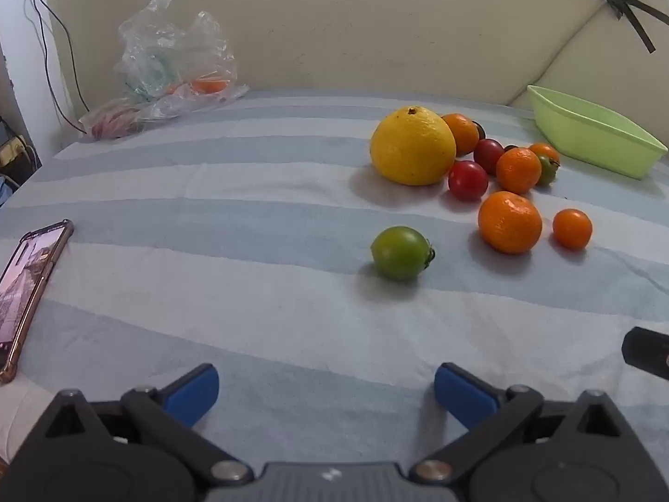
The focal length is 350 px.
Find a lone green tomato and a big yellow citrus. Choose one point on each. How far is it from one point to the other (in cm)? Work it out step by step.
Lone green tomato: pixel (402, 252), depth ~ 19.2 cm
Big yellow citrus: pixel (412, 147), depth ~ 23.9 cm
Gap across the image ~ 8.7 cm
Depth gap = 23.9 - 19.2 = 4.7 cm
Distance = sqrt(gap across the image**2 + depth gap**2) = sqrt(8.7**2 + 4.7**2) = 9.9 cm
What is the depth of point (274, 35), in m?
0.442
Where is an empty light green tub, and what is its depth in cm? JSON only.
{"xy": [594, 130], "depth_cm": 26.4}
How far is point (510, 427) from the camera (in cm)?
7.1
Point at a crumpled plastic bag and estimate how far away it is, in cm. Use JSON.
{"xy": [175, 67], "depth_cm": 43.6}
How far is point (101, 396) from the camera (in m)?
0.162
